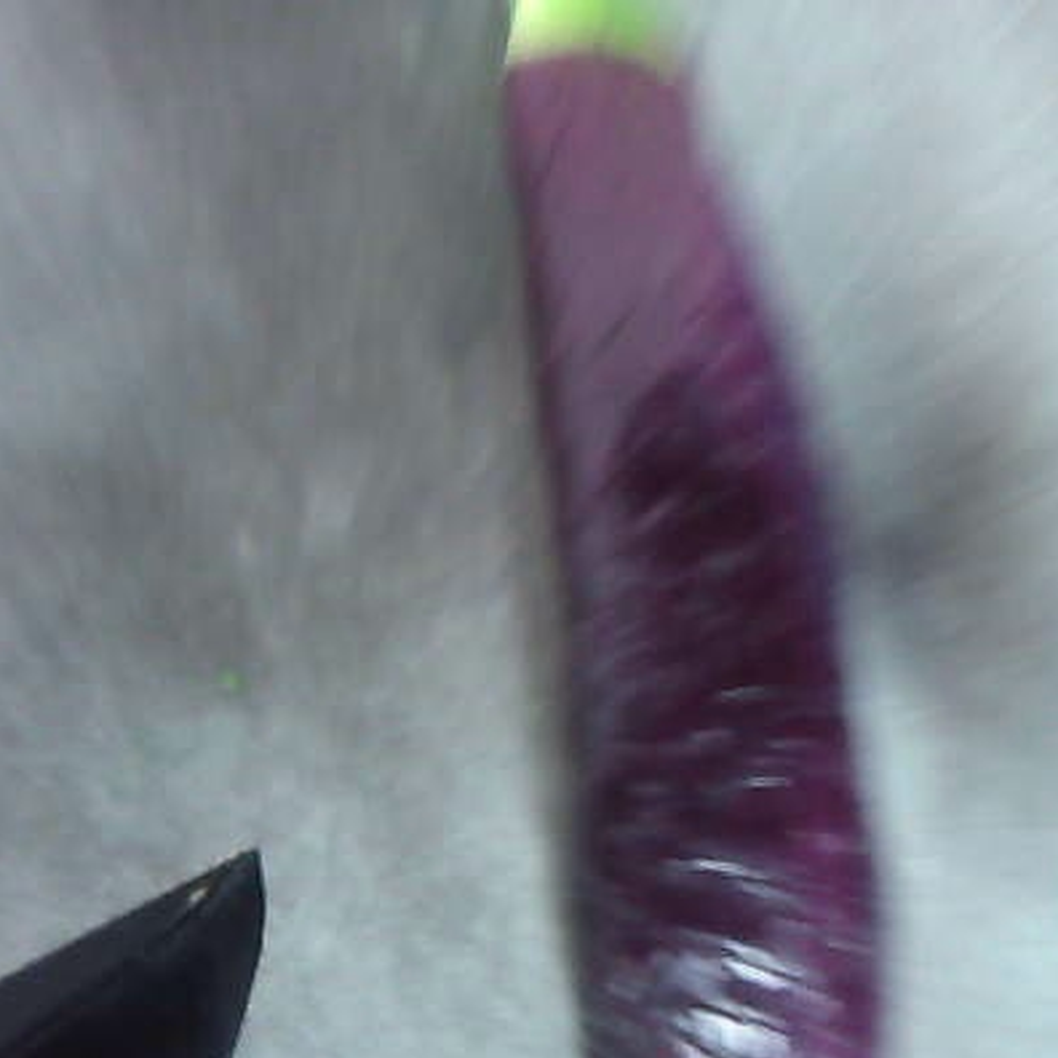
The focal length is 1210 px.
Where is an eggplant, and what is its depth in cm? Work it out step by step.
Pixel: (720, 888)
Edge pixels: (571, 619), (835, 597)
Size in pixels = √((835 - 571)² + (619 - 597)²) = 265 px
Real size ≈ 3.4 cm
Distance from the camera = focal length × real size / size in pixels = 1210 × 3.4 / 265 = 15.5 cm
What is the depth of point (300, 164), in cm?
17.5
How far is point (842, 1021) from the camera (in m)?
0.14
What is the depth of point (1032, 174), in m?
0.18
